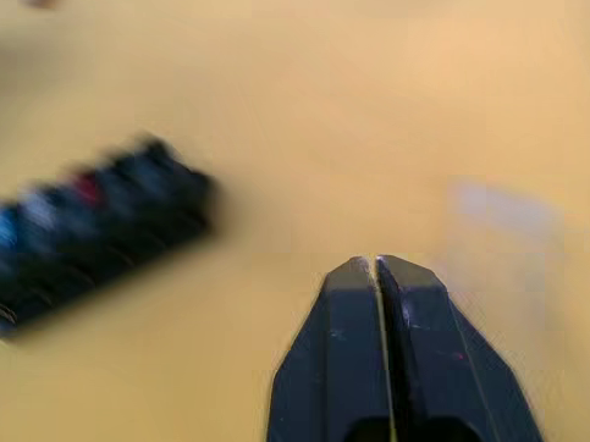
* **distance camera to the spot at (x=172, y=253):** 20.9cm
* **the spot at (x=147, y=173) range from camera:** 20.5cm
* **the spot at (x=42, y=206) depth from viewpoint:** 19.8cm
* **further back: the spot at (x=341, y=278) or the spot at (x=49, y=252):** The spot at (x=49, y=252)
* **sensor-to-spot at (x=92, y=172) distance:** 20.8cm
